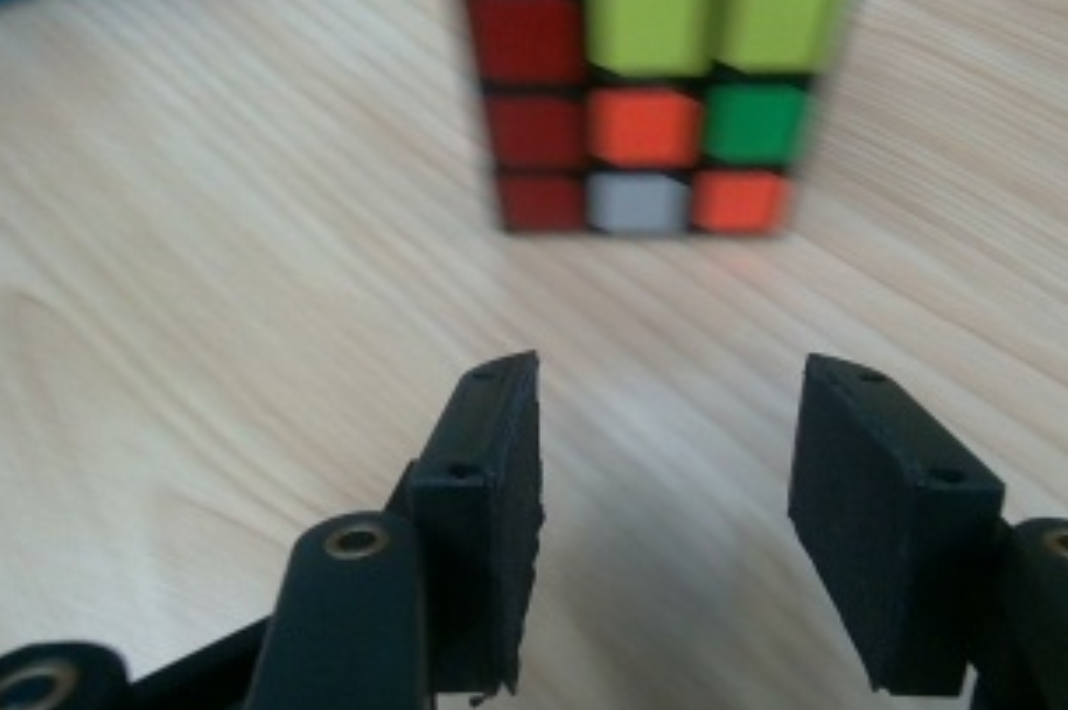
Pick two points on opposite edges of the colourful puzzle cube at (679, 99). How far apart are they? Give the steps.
True size ~ 5.2 cm
Endpoints: (484, 99), (814, 99)
Size in pixels = 814 - 484 = 330 px
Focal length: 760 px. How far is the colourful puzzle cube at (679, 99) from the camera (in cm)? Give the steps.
Depth = focal length * true size / size in pixels = 760 * 5.2 / 330 = 12.0 cm
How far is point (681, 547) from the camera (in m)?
0.12
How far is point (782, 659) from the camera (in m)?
0.11
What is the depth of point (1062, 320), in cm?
13.9
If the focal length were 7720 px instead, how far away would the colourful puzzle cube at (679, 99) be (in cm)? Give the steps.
Depth = focal length * true size / size in pixels = 7720 * 5.2 / 330 = 121.6 cm
